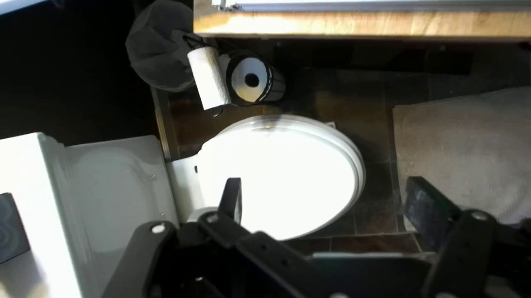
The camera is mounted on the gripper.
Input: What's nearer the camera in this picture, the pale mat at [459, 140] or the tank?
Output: The tank is nearer the lens.
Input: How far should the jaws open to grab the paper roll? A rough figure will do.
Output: Approximately 57 mm.
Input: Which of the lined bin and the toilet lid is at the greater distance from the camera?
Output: The lined bin lies farther out.
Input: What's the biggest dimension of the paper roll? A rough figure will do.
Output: close to 118 mm
